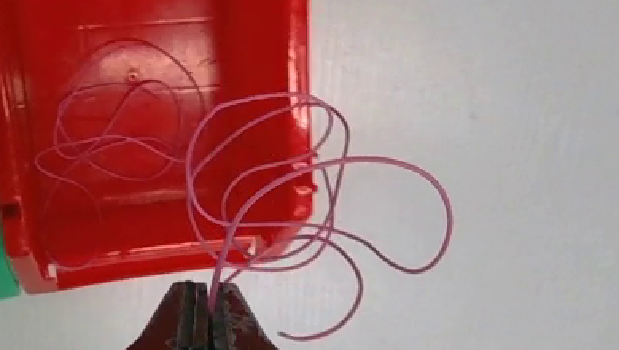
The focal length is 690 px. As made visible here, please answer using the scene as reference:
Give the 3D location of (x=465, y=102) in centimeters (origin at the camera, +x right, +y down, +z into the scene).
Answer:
(7.9, -3.7, 37.3)

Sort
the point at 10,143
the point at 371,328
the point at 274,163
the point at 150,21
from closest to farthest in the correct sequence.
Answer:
the point at 10,143 → the point at 274,163 → the point at 150,21 → the point at 371,328

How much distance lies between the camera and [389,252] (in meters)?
0.384

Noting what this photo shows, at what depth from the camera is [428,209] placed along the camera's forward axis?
0.384 meters

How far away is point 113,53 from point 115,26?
1.2 cm

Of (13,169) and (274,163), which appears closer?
(13,169)

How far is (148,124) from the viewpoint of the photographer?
1.051 feet

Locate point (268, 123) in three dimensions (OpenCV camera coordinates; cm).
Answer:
(-1.8, -2.1, 28.1)

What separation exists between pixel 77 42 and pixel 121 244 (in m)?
0.092

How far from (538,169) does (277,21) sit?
0.201m

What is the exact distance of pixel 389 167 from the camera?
1.213 feet

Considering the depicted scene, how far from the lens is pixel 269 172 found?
283 mm

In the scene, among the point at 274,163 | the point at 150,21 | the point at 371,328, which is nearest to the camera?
the point at 274,163

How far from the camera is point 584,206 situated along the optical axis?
415mm

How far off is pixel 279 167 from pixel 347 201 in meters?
0.097

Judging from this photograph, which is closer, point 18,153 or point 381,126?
point 18,153

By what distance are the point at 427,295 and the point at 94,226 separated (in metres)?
0.194

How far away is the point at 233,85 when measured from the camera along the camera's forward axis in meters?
0.323

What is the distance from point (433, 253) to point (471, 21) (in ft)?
0.409

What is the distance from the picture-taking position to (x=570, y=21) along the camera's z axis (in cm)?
37.9

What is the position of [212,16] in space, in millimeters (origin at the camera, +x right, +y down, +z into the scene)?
(-45, -72, 318)

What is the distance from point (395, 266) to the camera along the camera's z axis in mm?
388

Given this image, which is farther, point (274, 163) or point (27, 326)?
point (27, 326)
